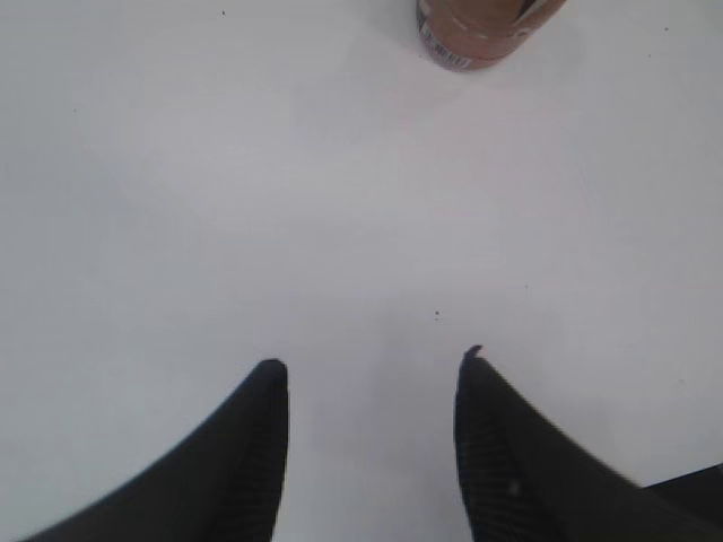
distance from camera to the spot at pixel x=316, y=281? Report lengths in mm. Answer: approx. 295 mm
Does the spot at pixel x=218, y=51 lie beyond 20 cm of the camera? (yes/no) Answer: yes
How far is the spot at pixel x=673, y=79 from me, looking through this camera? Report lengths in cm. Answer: approx. 30.0 cm
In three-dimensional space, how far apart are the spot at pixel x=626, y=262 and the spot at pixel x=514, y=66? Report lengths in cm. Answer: approx. 12.2 cm
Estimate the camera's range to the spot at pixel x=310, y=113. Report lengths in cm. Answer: approx. 28.9 cm
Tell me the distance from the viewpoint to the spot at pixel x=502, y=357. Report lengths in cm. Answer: approx. 30.4 cm
